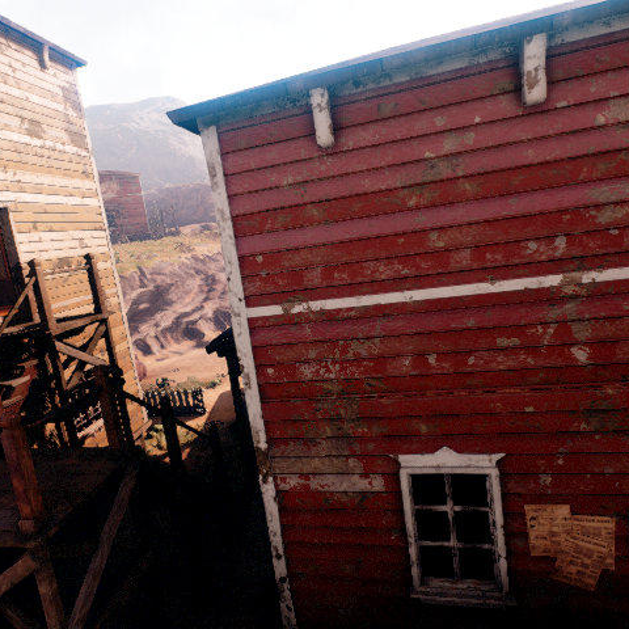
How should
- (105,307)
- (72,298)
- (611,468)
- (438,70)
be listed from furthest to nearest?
(72,298) → (105,307) → (611,468) → (438,70)

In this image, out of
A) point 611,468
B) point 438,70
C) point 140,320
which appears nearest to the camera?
point 438,70

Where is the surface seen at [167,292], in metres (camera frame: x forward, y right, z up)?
(26.56, -9.68, 1.43)

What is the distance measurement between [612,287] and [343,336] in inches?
94.3

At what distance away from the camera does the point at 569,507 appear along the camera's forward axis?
443 cm

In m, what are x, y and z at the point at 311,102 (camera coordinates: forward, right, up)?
(3.82, -0.04, 1.97)

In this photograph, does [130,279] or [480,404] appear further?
[130,279]

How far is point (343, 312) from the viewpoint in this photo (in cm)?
435

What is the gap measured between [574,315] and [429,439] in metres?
1.80

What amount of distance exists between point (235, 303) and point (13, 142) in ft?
24.8

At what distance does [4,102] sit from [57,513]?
8475mm

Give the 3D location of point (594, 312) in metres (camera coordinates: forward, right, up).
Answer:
(4.01, 2.48, 0.03)

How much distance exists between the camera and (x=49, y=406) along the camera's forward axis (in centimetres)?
864

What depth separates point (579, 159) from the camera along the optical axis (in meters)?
3.77

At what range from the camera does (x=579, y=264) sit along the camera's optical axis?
12.9 feet

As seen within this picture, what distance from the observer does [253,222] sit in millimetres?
4289

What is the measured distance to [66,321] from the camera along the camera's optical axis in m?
7.32

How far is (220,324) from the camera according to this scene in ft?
89.5

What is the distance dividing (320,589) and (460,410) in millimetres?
2743

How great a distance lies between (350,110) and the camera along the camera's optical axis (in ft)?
12.9

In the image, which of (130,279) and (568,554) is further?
(130,279)

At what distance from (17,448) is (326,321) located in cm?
317
